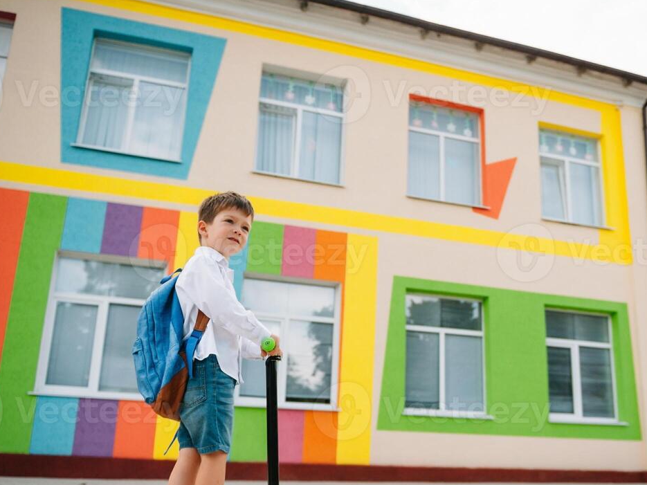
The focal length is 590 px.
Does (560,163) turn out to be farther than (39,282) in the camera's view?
Yes

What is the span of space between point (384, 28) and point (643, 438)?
8.48m

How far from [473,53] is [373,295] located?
197 inches

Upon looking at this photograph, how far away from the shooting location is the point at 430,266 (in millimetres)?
9613

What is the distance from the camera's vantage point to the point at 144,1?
32.1ft

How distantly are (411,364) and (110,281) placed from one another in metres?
4.63

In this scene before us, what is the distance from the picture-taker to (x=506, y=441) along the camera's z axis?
9.05 metres

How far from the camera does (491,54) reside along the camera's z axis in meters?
10.9

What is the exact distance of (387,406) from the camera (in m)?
8.83

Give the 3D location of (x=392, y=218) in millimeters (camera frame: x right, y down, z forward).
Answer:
(1142, -385, 9727)

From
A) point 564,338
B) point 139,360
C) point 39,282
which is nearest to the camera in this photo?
point 139,360

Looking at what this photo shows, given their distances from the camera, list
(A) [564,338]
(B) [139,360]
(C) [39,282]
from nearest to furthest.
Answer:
(B) [139,360]
(C) [39,282]
(A) [564,338]

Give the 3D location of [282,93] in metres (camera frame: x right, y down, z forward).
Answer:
(-0.65, -2.50, 10.23)

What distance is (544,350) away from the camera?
9626 mm

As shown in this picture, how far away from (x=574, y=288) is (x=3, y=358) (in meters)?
8.83

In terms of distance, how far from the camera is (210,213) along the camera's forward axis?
3049 mm

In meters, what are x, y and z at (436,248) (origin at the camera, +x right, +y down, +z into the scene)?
(1.90, 0.09, 9.74)

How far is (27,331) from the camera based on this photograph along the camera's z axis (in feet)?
26.9

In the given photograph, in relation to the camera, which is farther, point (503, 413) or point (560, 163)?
point (560, 163)

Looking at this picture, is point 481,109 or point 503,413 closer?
point 503,413

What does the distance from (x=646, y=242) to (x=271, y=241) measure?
7.17 m

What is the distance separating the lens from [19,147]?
348 inches

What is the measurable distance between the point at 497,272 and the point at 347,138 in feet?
11.2
